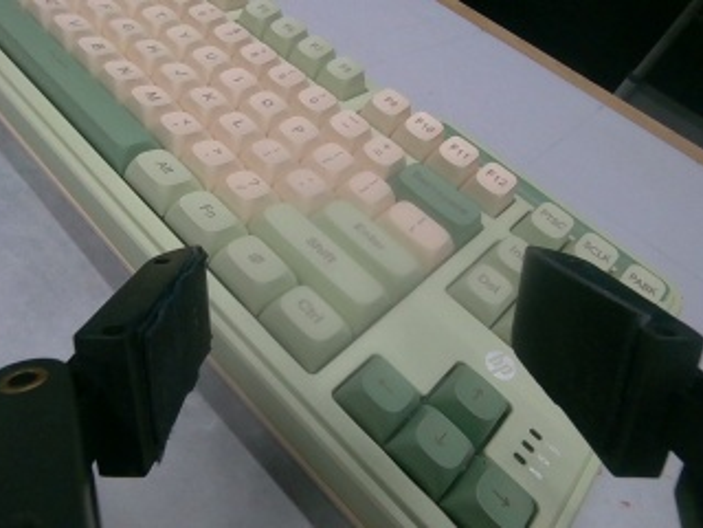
[INFO] point-to-point distance pixel (429, 359)–the keyboard @ (222, 141): 10.8 centimeters
[INFO] point-to-point distance pixel (225, 135)–pixel (383, 126): 6.9 centimeters
[INFO] point-to-point distance pixel (53, 82)–pixel (673, 339): 19.9 centimeters
[INFO] point-to-point distance pixel (253, 337)–pixel (635, 49): 166.6 centimeters
[INFO] the keyboard @ (222, 141) vs pixel (429, 359) nearer camera: pixel (429, 359)
